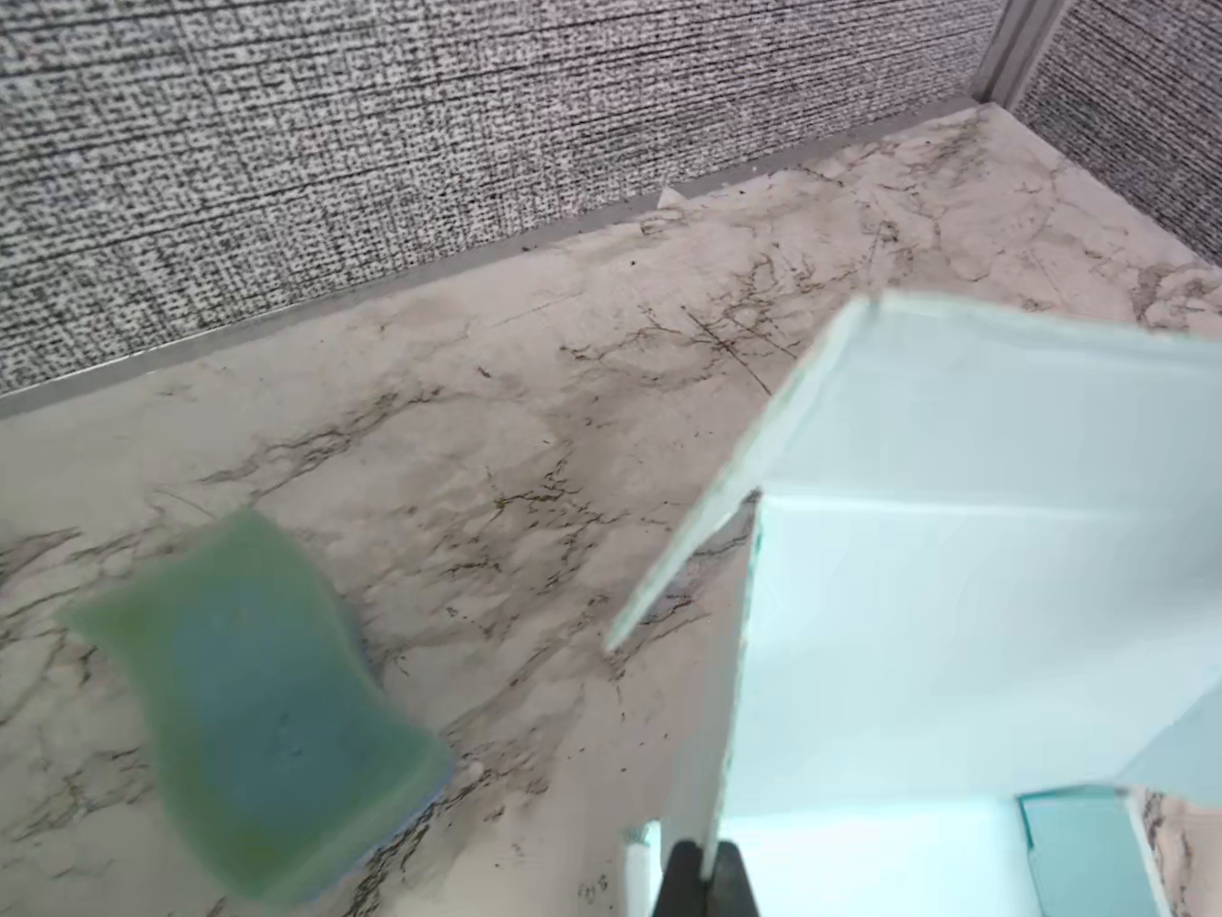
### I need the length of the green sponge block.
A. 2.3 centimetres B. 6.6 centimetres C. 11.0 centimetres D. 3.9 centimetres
C. 11.0 centimetres

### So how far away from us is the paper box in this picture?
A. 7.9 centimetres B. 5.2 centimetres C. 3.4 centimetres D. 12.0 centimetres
D. 12.0 centimetres

